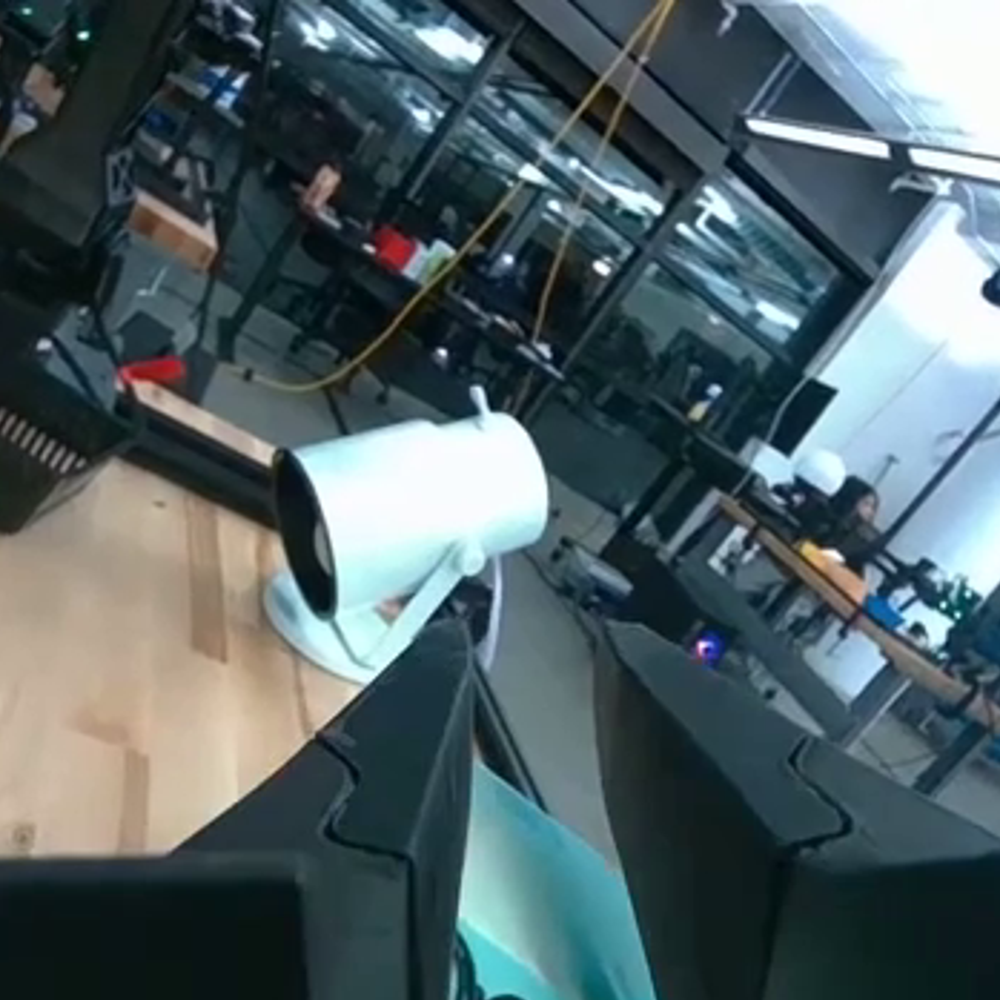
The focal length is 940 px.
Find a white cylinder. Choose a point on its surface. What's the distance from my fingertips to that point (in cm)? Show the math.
Where the fingertips would meet: pixel (555, 672), depth ≈ 10.9 cm
White cylinder: pixel (414, 488), depth ≈ 55.0 cm
Ahead = object depth − fingertip depth = 55.0 − 10.9 = 44.1 cm
Right of the fingertips ≈ -4.0 cm
Down from the fingertips ≈ -3.3 cm
Distance = √(ahead² + right² + down²) = √(44.1² + (-4.0)² + (-3.3)²) = 44.4 cm
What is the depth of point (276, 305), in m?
3.971
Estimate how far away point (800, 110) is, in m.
4.255
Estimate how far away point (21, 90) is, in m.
1.508
